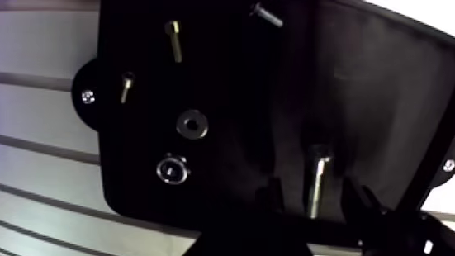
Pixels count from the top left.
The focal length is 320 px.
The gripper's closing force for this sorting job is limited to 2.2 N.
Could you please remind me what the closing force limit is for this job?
2.2 N
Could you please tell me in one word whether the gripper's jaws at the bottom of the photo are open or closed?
Open
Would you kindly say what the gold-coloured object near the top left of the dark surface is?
It is a brass-coloured screw or bolt.
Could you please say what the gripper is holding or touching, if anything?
It doesn't clearly appear to be holding anything, though a silver bolt lies between its fingers.
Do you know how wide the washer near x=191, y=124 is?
0.7 inches
